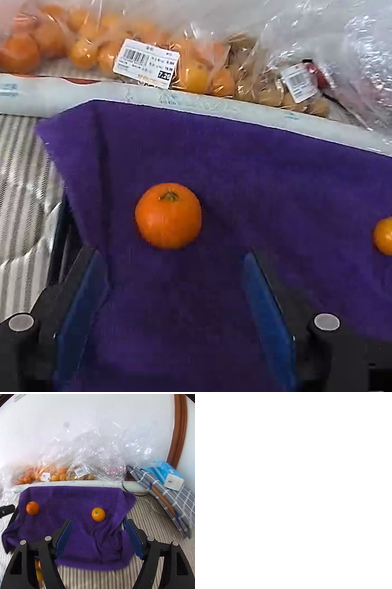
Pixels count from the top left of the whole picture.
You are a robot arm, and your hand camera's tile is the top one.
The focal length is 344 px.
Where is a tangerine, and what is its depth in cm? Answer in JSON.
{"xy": [168, 215], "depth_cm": 20.7}
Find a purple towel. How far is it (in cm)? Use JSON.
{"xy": [235, 173], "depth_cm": 27.0}
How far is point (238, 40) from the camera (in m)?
0.340
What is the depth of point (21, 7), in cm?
30.0
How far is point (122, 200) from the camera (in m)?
0.239
